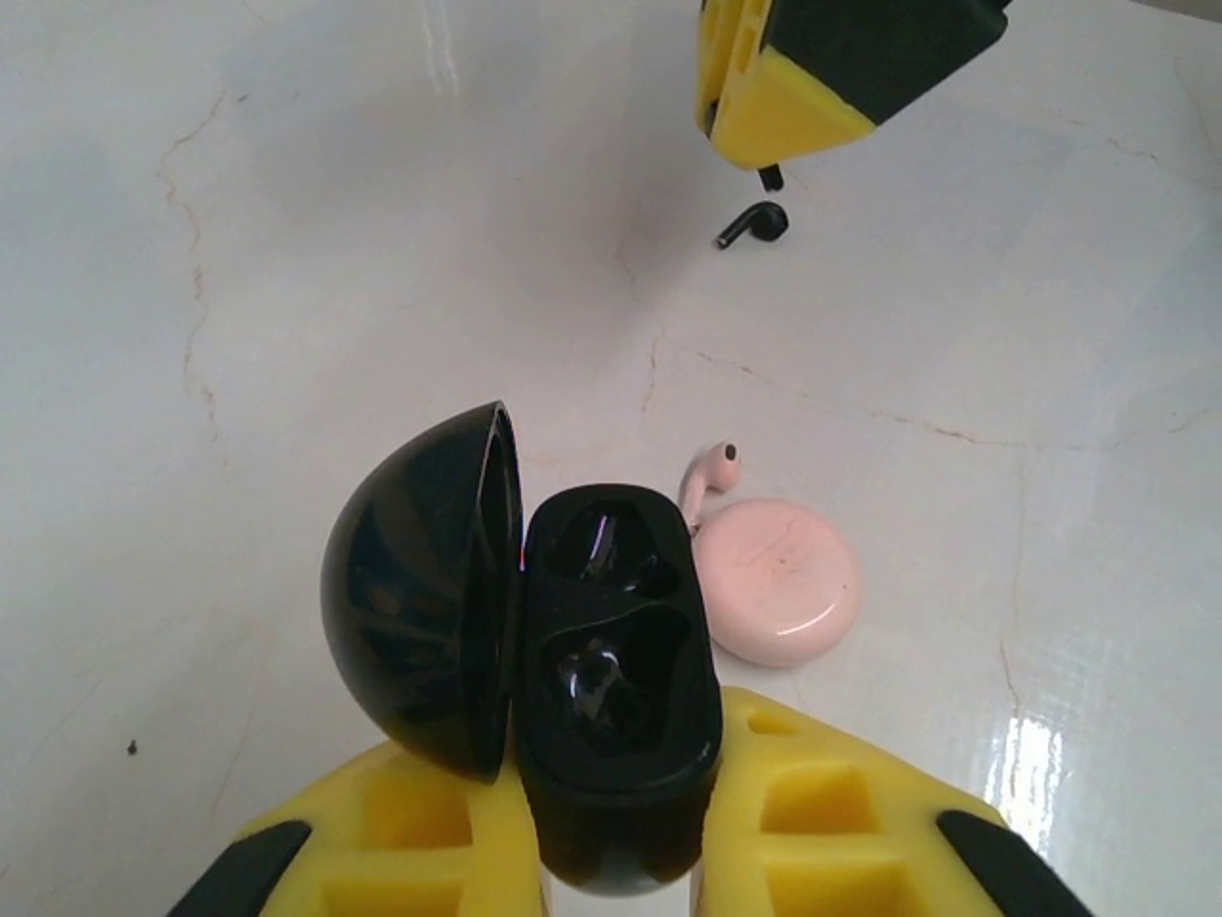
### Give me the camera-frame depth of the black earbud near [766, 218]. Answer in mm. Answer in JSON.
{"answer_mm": 317}

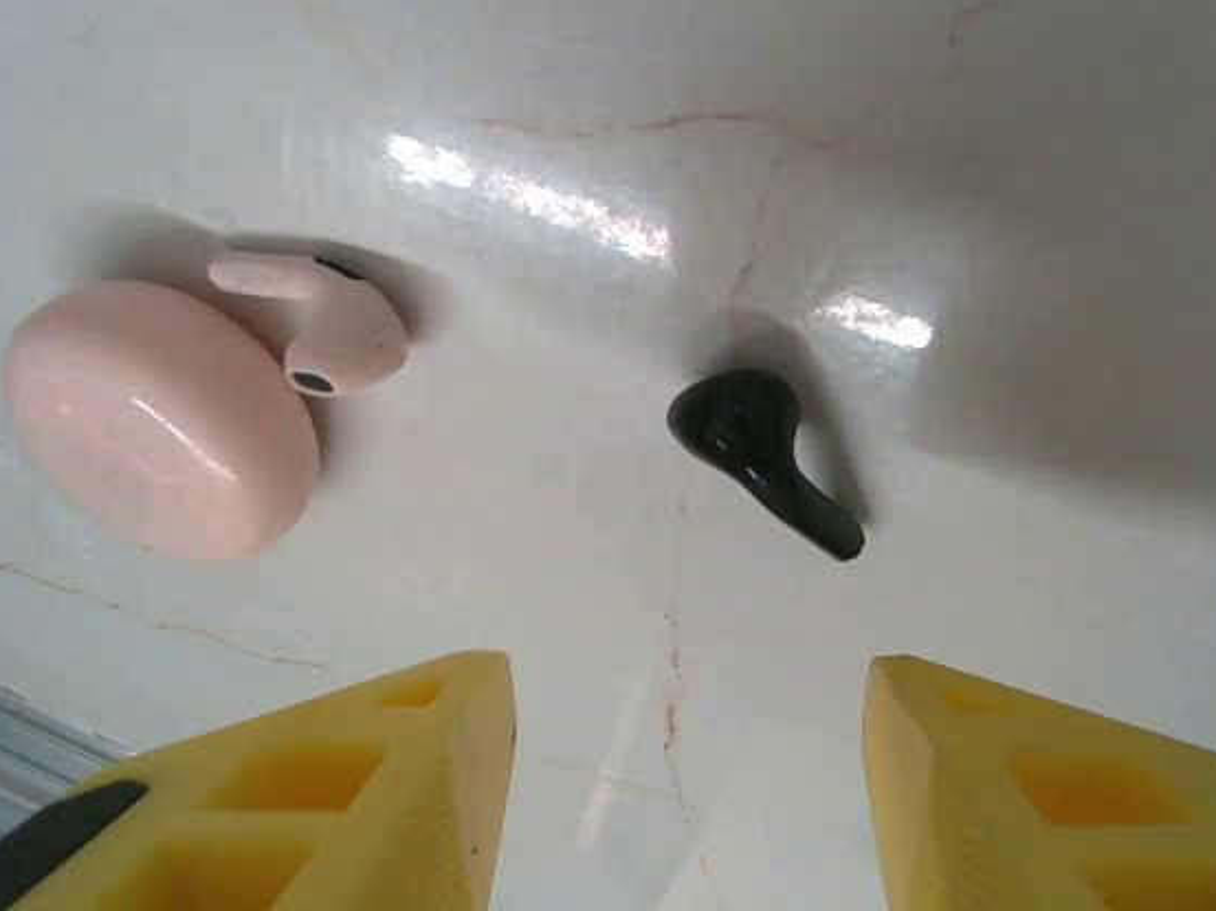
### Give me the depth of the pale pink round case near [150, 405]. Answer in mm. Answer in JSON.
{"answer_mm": 121}

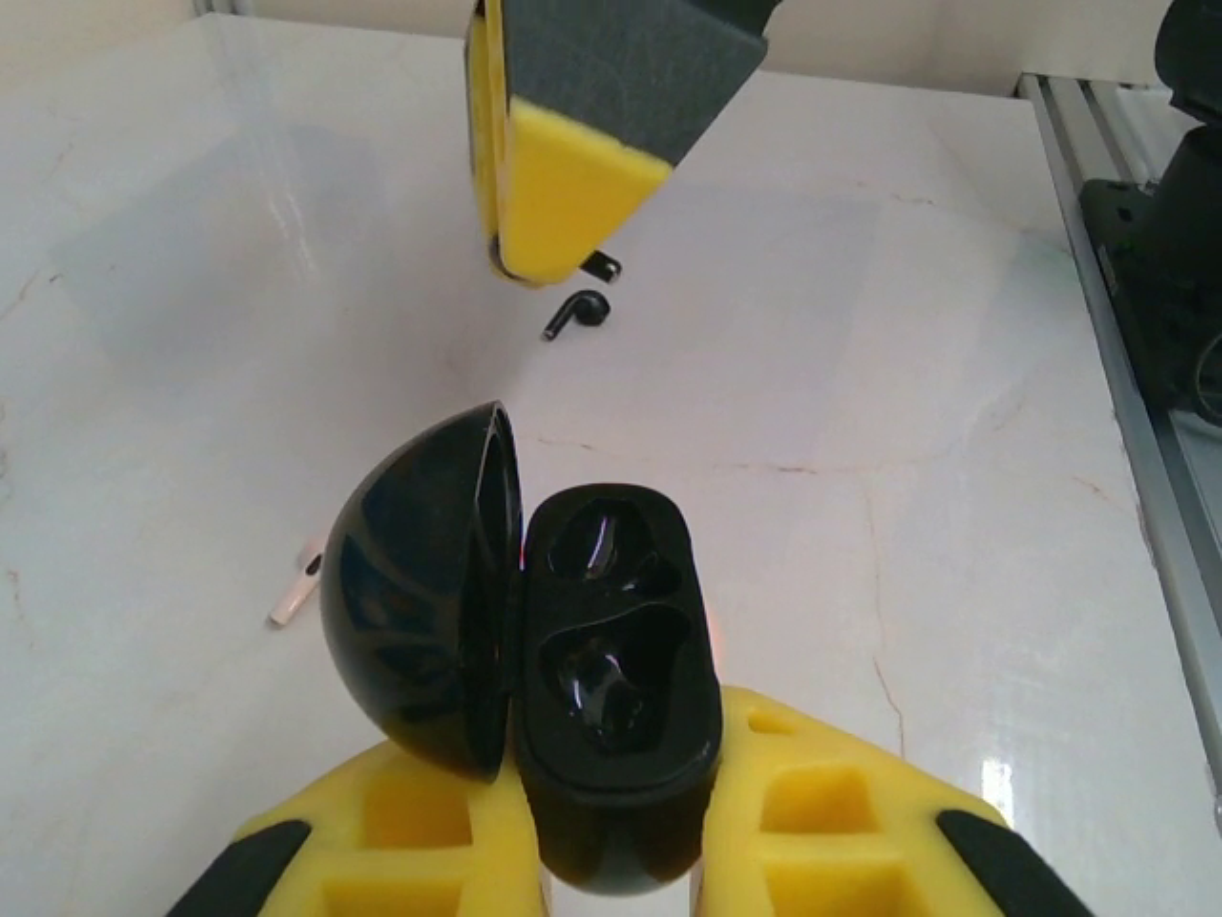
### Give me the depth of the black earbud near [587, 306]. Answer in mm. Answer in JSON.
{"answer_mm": 330}

